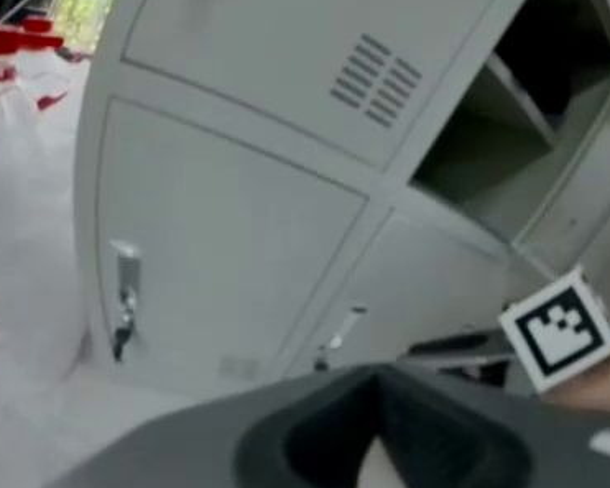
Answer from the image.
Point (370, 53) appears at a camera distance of 177 mm.
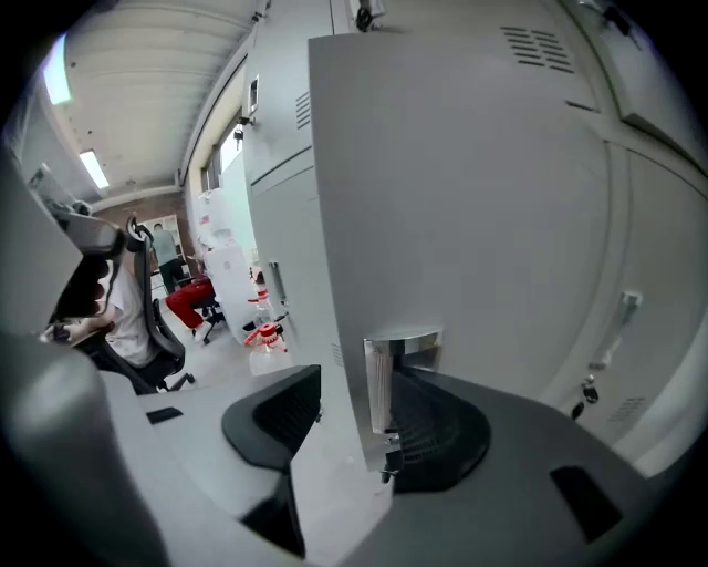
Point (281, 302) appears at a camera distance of 392 mm.
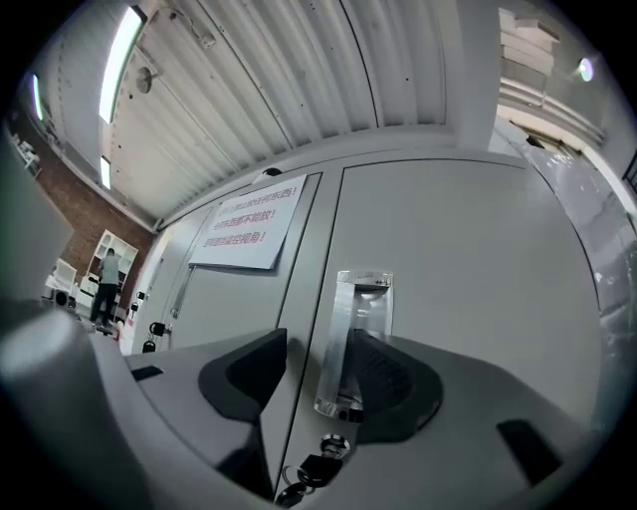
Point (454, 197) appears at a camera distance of 115 mm.
